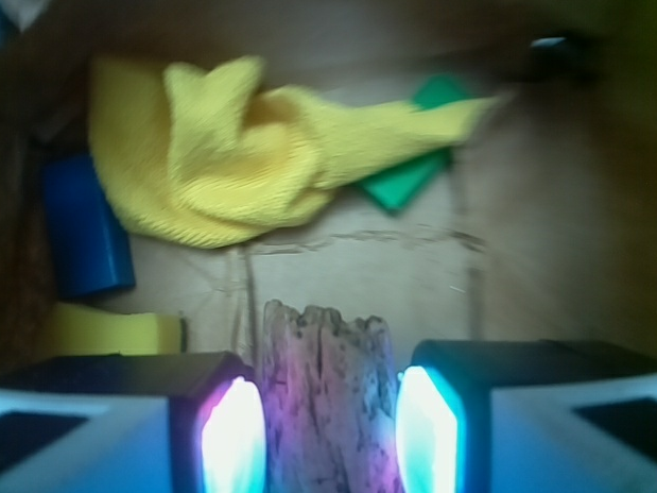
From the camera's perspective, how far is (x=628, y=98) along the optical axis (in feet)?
0.353

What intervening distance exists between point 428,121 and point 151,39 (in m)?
0.112

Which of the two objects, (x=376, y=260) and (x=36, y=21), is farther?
(x=376, y=260)

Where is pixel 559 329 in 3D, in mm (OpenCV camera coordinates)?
(105, 38, 156)

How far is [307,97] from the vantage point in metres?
0.118

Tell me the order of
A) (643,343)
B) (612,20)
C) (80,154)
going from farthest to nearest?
(80,154)
(643,343)
(612,20)

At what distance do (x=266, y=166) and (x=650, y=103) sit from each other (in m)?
0.132

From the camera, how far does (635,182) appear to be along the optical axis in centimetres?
13.2

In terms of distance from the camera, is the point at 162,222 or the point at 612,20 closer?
the point at 612,20

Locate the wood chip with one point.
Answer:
(327,386)

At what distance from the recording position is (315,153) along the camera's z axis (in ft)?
0.422

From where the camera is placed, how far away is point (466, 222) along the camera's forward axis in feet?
0.524

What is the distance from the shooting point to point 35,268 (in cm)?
14.6

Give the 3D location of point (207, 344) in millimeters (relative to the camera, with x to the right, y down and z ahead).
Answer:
(-55, 44, 155)

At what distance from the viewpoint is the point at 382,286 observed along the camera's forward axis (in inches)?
6.38

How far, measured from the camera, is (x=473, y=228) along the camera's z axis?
160mm

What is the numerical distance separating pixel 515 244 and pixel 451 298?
0.125 feet

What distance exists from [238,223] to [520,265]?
0.419 feet
